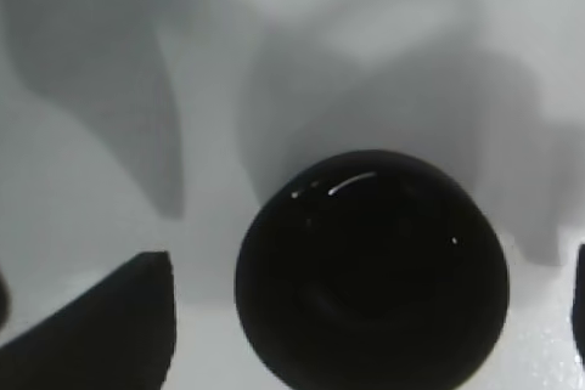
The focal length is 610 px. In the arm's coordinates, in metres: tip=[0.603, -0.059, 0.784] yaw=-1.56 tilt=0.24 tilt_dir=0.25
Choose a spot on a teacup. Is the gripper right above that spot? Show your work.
Teacup: pixel (371, 276)
Going straight down, the gripper lands at: (364, 231)
Offset right in the picture: about 0.002 m
Offset up in the picture: about -0.011 m
Picture right, in the arm's axes = (cos(yaw), sin(yaw)) = (cos(-1.56), sin(-1.56)) = (0.011, -1.000)
Picture up, in the arm's axes = (-sin(yaw), cos(yaw)) = (1.000, 0.011)
Move = offset right * picture right + offset up * picture up = 0.002 * (0.011, -1.000) + (-0.011) * (1.000, 0.011) = (-0.011, -0.002) m
New position = tip + move = (0.603, -0.059) + (-0.011, -0.002) = (0.592, -0.061) m
Distance to move = sqrt((-0.011)^2 + (-0.002)^2) = 0.011 m
Lined up (within 0.02 m)? 0.011 < 0.02, so yes
